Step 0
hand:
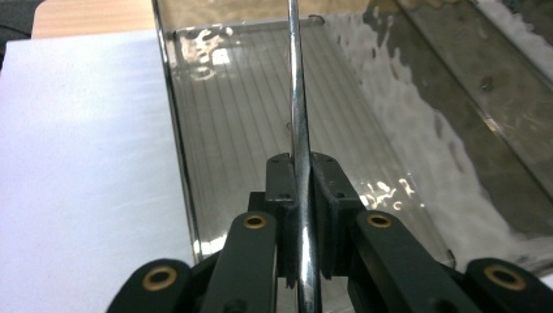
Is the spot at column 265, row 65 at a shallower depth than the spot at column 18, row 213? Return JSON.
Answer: {"result": false}
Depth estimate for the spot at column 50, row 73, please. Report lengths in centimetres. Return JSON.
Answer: {"result_cm": 22.2}
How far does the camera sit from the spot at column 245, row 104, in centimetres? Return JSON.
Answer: {"result_cm": 22.4}
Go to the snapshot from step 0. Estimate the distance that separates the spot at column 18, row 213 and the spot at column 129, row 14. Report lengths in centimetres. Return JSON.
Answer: {"result_cm": 22.2}
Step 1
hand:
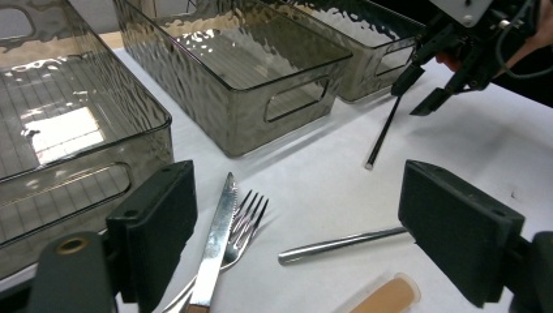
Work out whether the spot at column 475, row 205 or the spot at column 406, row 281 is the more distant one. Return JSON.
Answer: {"result": "spot at column 406, row 281"}
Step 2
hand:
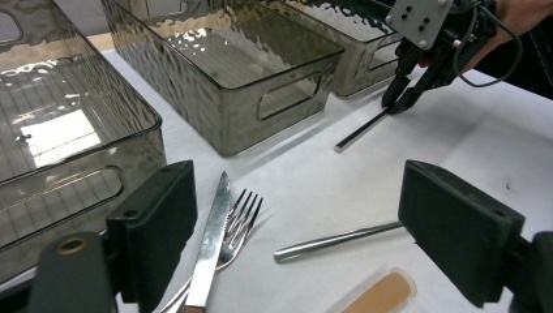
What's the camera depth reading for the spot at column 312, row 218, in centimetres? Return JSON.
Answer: {"result_cm": 23.5}
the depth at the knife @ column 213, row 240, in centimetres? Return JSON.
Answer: {"result_cm": 20.2}
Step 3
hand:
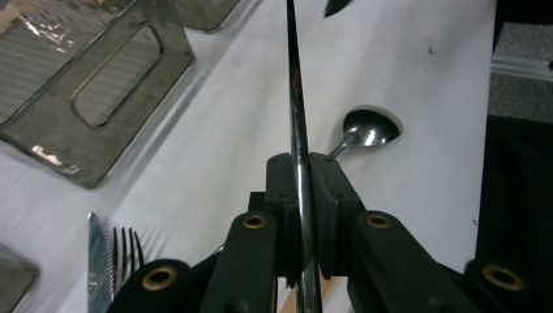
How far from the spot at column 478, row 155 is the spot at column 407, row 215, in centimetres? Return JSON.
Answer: {"result_cm": 6.7}
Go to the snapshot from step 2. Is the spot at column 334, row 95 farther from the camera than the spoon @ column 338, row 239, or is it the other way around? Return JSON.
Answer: {"result": "spot at column 334, row 95"}
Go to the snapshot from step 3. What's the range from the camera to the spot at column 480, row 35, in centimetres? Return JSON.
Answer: {"result_cm": 24.3}
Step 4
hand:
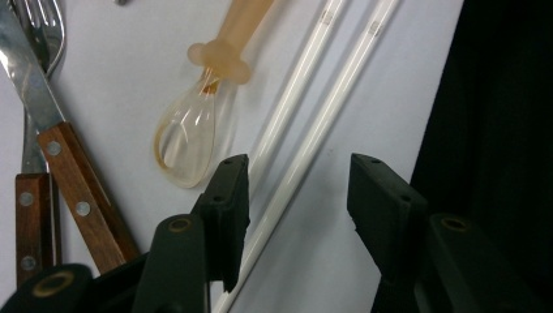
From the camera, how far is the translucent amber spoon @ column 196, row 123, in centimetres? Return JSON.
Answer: {"result_cm": 11.9}
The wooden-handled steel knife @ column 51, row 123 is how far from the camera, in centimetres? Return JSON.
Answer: {"result_cm": 11.9}
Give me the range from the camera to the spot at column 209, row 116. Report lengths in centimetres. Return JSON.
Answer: {"result_cm": 11.8}
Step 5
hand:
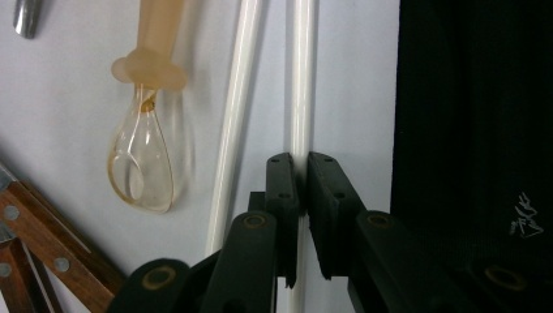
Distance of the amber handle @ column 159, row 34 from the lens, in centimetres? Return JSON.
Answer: {"result_cm": 9.8}
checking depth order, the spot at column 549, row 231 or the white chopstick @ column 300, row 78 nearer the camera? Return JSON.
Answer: {"result": "white chopstick @ column 300, row 78"}
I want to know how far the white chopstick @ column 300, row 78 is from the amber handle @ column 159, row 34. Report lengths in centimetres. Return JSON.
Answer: {"result_cm": 5.2}
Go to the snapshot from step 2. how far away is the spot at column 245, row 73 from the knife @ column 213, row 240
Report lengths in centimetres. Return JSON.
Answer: {"result_cm": 24.2}
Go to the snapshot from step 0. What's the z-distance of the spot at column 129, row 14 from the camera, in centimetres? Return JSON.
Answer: {"result_cm": 29.4}
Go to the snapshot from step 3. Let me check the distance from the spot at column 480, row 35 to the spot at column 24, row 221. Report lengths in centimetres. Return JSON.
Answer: {"result_cm": 38.9}
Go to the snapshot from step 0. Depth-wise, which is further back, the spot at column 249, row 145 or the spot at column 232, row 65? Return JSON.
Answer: {"result": "spot at column 232, row 65"}
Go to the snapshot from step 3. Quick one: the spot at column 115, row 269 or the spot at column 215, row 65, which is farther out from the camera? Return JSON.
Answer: {"result": "spot at column 215, row 65"}
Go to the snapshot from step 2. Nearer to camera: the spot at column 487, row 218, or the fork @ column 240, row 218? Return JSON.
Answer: {"result": "spot at column 487, row 218"}
